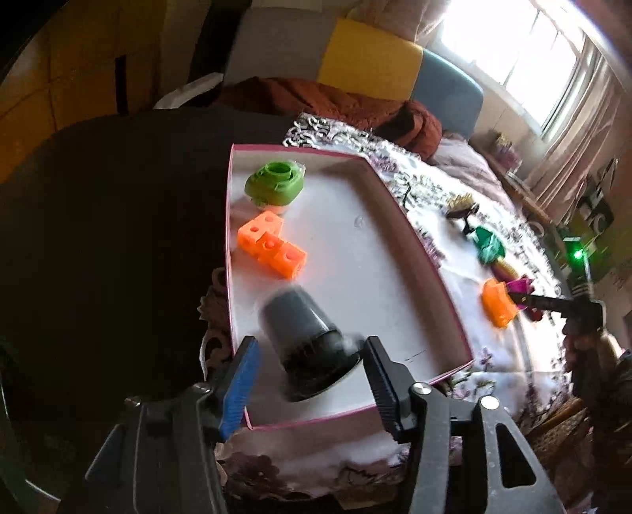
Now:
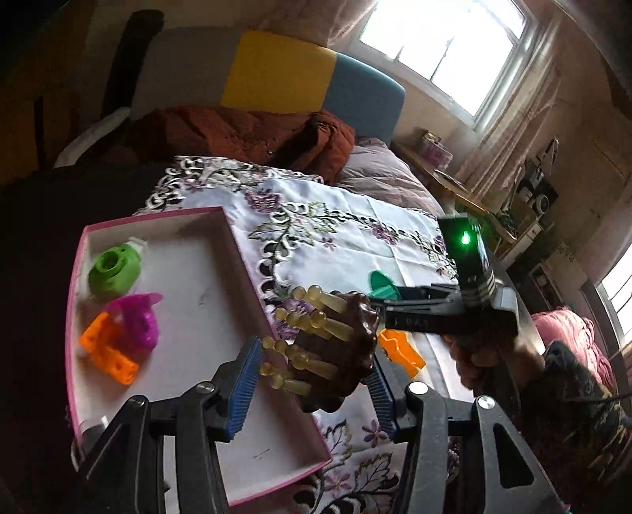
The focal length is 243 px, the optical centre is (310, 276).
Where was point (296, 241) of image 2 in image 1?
[417, 200]
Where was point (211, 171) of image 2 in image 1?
[336, 131]
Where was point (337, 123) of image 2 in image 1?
[428, 113]
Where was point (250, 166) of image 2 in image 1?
[366, 135]
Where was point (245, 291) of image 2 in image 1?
[396, 221]
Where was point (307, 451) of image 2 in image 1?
[445, 360]
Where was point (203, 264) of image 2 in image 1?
[351, 197]
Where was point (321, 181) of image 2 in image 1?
[422, 160]
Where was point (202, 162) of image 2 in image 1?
[326, 122]
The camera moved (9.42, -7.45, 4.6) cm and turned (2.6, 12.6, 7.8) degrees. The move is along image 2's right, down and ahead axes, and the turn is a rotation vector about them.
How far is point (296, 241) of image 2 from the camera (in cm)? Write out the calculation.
Same point in image 1: (417, 200)
Lens distortion: too large to triangulate
Depth ≈ 33.7 cm
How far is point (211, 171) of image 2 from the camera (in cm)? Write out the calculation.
Same point in image 1: (336, 131)
Lens distortion: too large to triangulate
Depth ≈ 36.8 cm
